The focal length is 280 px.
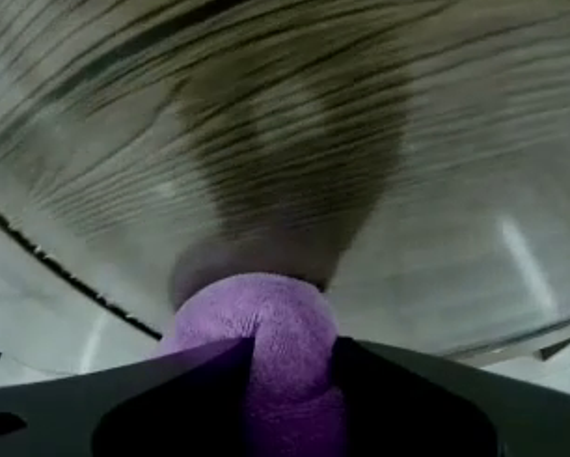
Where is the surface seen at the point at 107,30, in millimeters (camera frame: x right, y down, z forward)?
(-38, -40, 45)

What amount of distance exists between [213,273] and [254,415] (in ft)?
0.18

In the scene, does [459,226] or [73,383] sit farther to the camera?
[459,226]

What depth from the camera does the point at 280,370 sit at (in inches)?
3.47

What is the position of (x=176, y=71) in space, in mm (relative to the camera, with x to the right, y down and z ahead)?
(-24, -33, 53)

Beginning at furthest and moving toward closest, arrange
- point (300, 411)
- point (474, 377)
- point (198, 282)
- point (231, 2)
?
point (198, 282) → point (300, 411) → point (474, 377) → point (231, 2)

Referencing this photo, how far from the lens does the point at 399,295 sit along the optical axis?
0.12m

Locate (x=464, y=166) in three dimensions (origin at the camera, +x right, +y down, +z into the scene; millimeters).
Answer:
(51, -17, 69)

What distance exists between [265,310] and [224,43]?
3.27 inches

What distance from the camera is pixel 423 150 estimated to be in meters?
0.07

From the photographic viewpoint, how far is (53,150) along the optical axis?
0.220 ft

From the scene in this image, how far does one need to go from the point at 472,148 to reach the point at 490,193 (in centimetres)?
2.2

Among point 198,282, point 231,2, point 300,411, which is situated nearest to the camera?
point 231,2

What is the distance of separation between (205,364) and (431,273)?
91 mm

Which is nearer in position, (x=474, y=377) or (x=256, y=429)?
(x=474, y=377)

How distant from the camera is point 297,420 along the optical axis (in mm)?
84

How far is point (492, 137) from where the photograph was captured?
0.202ft

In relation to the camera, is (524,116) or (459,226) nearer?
(524,116)

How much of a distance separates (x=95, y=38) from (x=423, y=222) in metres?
0.10

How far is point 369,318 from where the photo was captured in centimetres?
13.9

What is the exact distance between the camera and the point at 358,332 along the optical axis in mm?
153

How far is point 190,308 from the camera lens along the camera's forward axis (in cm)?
11.1

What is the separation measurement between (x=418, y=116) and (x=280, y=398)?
0.09 metres
